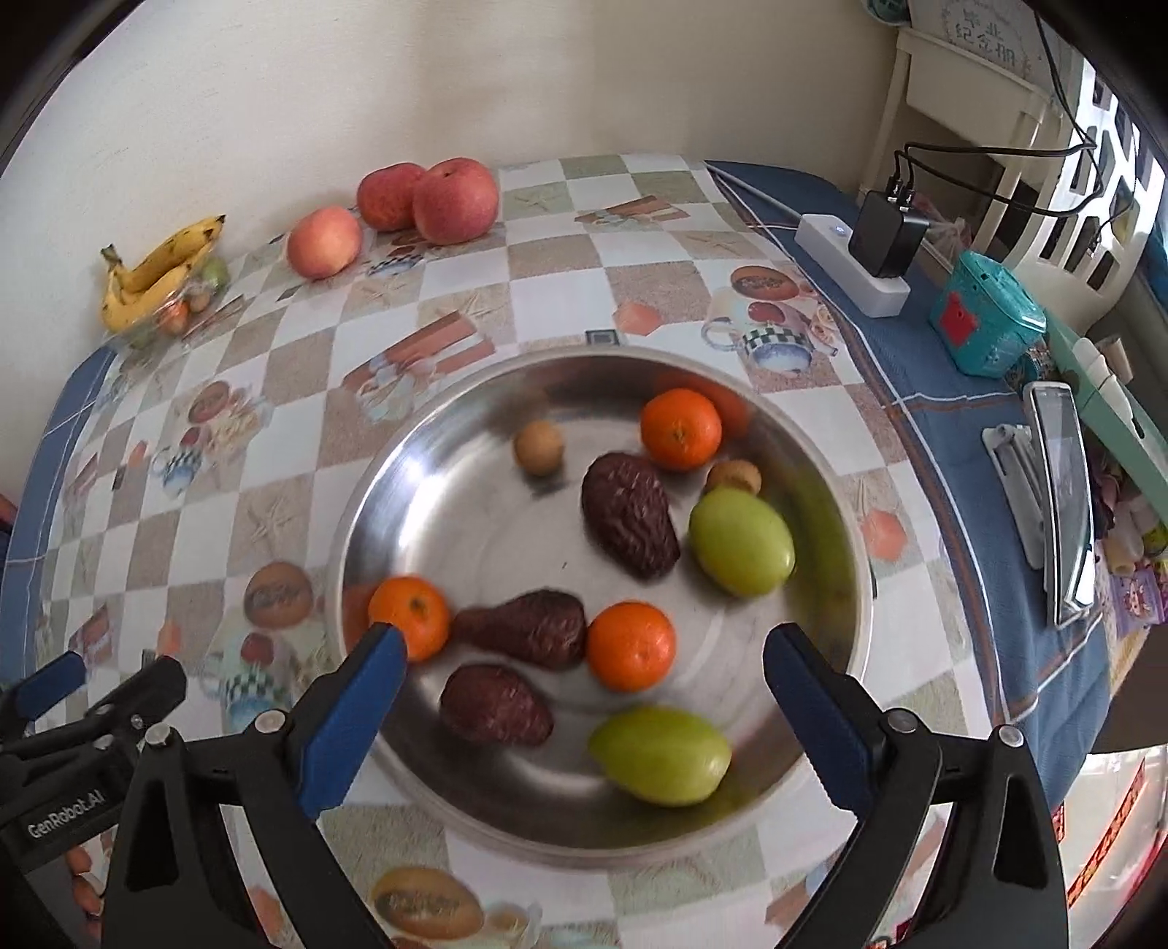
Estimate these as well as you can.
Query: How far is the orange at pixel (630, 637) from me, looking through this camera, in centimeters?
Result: Around 16.7 cm.
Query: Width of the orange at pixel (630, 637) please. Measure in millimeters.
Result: The orange at pixel (630, 637): about 35 mm.
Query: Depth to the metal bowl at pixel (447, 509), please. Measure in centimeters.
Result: The camera is 22.3 cm from the metal bowl at pixel (447, 509).
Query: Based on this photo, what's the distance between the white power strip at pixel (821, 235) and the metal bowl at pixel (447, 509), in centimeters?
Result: Approximately 37.5 cm.
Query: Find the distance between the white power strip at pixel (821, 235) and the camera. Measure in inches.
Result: Somewhere near 11.9 in.
